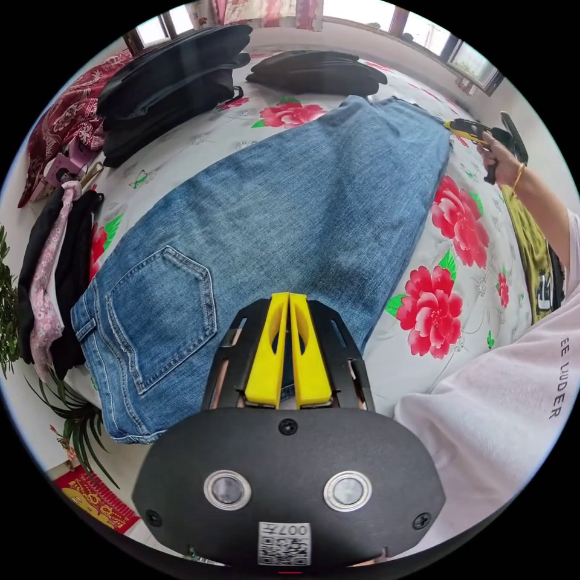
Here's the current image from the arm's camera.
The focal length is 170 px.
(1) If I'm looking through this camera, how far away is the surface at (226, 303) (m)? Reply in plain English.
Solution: Its depth is about 0.167 m.
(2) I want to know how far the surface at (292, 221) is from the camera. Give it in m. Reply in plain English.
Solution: The depth is 0.174 m.
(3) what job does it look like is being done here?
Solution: folding clothes
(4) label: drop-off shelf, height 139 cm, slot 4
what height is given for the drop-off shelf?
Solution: the drop-off shelf height is given as 139 cm.
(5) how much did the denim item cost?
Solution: can't tell the price from a photo.
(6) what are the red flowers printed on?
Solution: the white bed cover
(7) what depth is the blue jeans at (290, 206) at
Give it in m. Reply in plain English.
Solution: It's about 0.176 m away.
